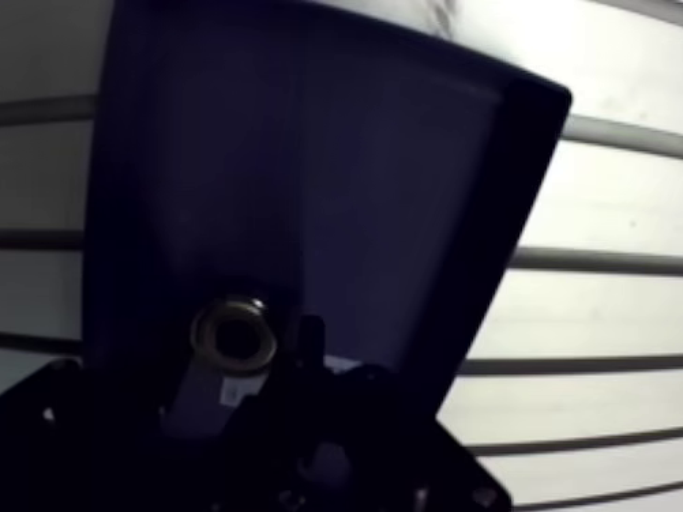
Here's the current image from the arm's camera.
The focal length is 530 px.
* **the spot at pixel <322, 38> camera depth (centimeters):** 15
* **nearer the camera, the spot at pixel <374, 270> or the spot at pixel <368, 66>:** spot at pixel <368, 66>
* **sensor-to-spot at pixel <363, 166> distance (centimeters):** 16
* **camera-nearest of the spot at pixel <581, 285> and the spot at pixel <304, 30>:** spot at pixel <304, 30>
* **the spot at pixel <300, 319> camera distance (centimeters):** 17
